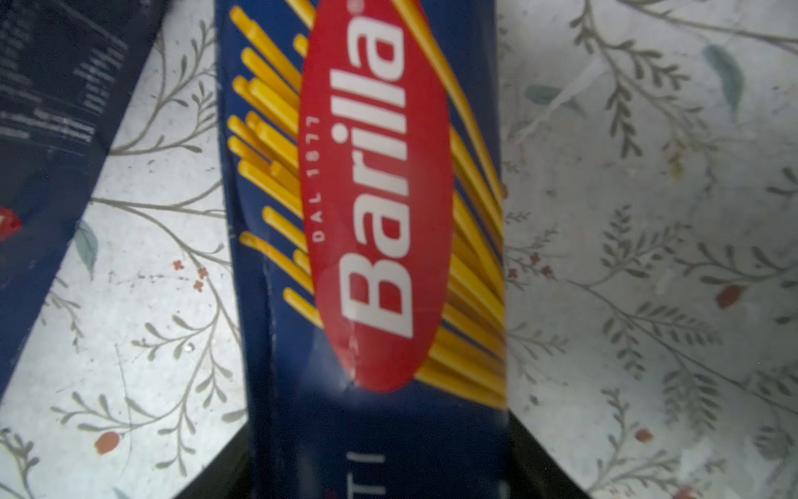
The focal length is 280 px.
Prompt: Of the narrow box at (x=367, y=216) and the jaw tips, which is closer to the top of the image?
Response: The narrow box at (x=367, y=216).

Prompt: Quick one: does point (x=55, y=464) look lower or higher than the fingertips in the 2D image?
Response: Lower.

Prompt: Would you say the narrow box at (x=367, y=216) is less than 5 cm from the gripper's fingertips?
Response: No.

